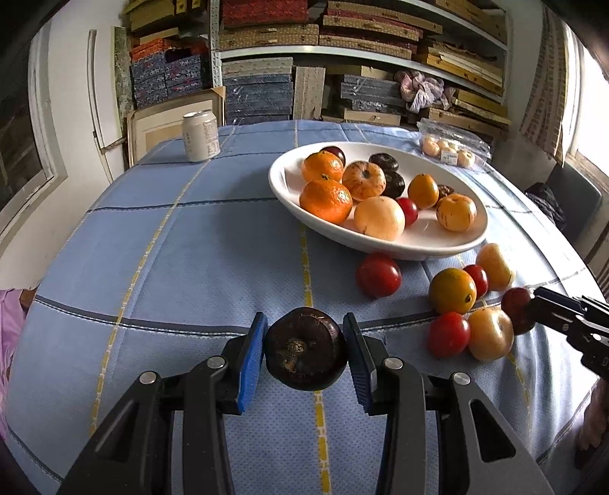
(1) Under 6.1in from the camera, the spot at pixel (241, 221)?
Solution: No.
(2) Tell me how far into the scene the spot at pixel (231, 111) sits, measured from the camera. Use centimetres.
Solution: 111.0cm.
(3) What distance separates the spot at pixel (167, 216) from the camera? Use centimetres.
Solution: 24.0cm.
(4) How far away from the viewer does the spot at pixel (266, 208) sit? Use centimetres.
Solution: 25.1cm.
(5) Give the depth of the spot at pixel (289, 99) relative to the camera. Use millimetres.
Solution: 1099mm.
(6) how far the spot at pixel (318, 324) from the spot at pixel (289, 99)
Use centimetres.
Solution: 136.4cm.
